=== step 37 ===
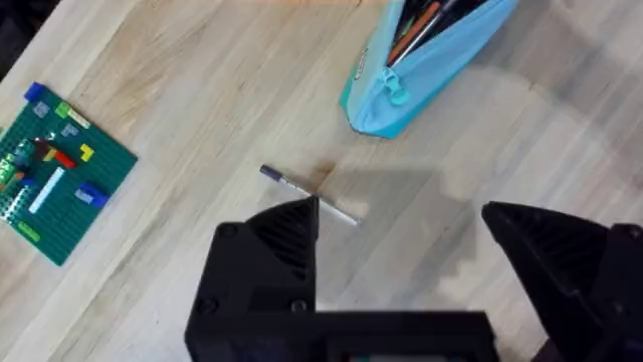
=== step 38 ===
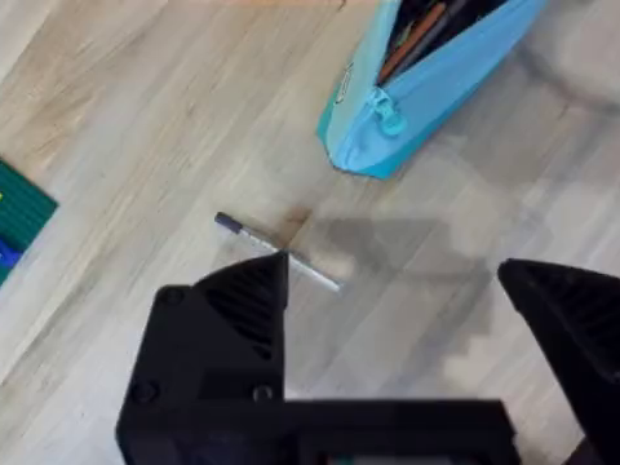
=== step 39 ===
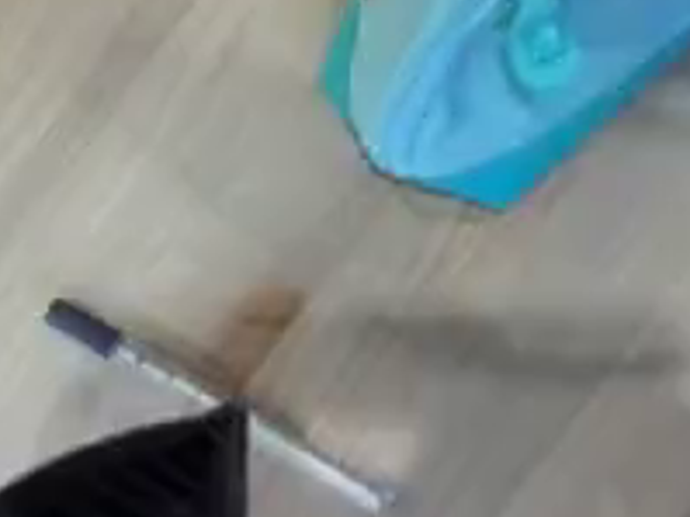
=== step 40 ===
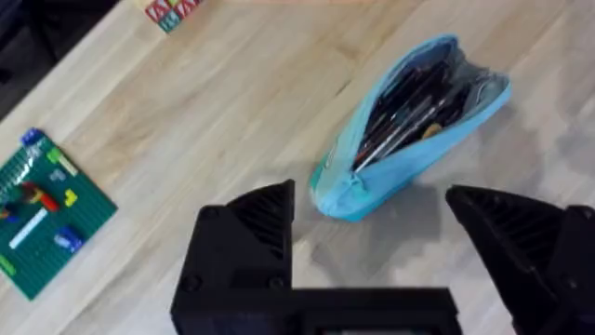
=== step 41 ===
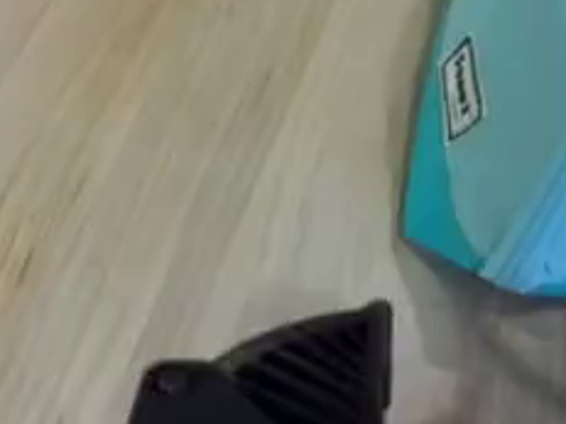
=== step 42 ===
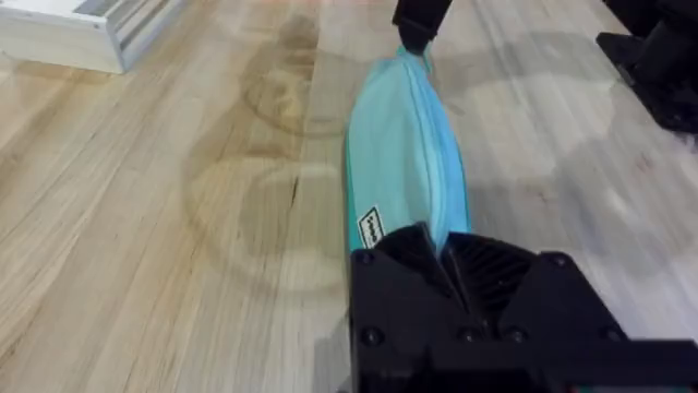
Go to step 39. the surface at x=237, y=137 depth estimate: 425 mm
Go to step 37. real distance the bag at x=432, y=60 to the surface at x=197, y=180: 285 mm
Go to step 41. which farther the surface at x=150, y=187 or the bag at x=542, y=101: The surface at x=150, y=187
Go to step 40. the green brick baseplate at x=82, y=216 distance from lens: 432 mm
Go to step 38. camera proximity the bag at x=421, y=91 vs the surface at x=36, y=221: The bag at x=421, y=91
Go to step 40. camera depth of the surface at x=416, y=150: 320 mm
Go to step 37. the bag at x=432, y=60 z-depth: 337 mm
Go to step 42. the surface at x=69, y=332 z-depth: 230 mm
